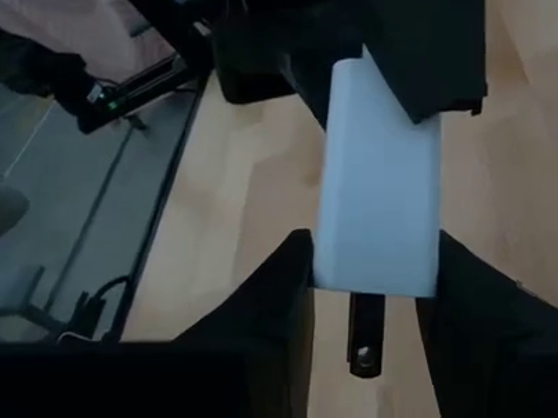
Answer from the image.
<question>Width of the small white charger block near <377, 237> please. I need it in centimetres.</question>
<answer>2.2 centimetres</answer>
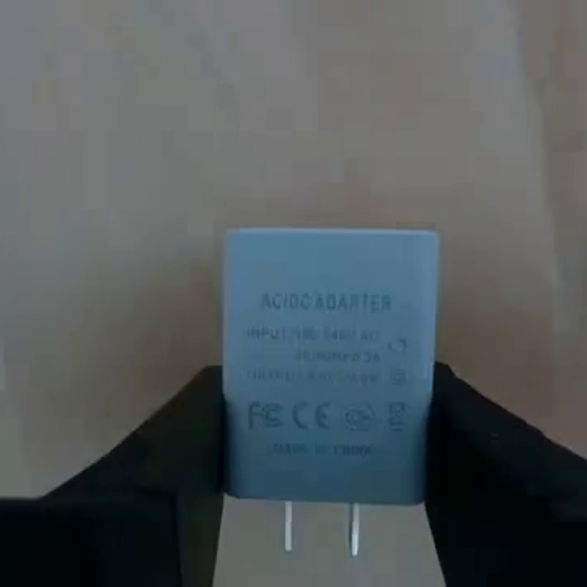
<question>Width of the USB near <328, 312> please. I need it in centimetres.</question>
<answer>3.4 centimetres</answer>
